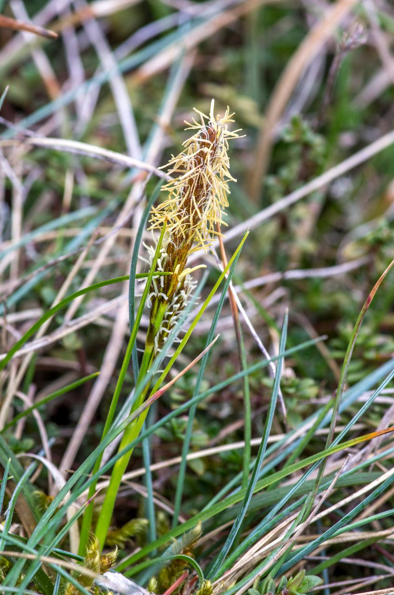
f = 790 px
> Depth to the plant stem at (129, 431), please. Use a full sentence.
The plant stem at (129, 431) is at a depth of 9.1 centimeters.
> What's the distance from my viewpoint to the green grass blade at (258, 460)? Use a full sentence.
From the lens, the green grass blade at (258, 460) is about 9.1 centimeters away.
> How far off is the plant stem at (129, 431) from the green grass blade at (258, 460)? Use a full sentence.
The 3D distance between the green grass blade at (258, 460) and the plant stem at (129, 431) comes to 1.5 centimeters.
